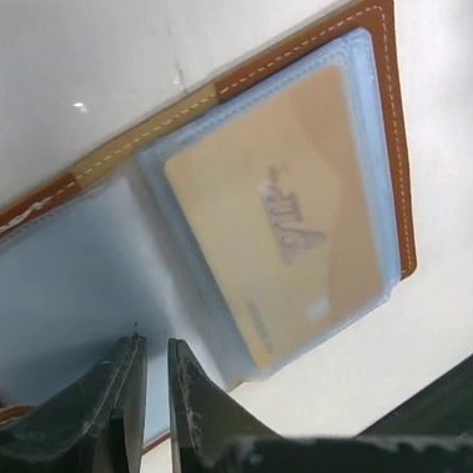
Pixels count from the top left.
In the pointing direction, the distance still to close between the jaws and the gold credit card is 3 centimeters.
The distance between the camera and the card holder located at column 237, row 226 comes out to 14 centimeters.
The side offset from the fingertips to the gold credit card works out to 3 centimeters to the right.
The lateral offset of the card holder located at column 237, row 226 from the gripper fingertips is 2 centimeters to the right.
